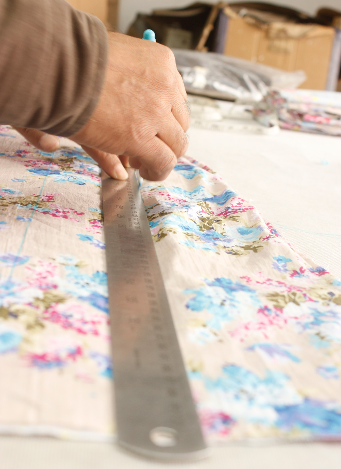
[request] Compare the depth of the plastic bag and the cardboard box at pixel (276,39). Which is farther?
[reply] The cardboard box.
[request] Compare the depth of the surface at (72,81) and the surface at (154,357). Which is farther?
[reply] The surface at (72,81).
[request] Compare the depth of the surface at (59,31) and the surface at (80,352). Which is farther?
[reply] The surface at (59,31).
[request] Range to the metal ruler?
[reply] 13.4 in.
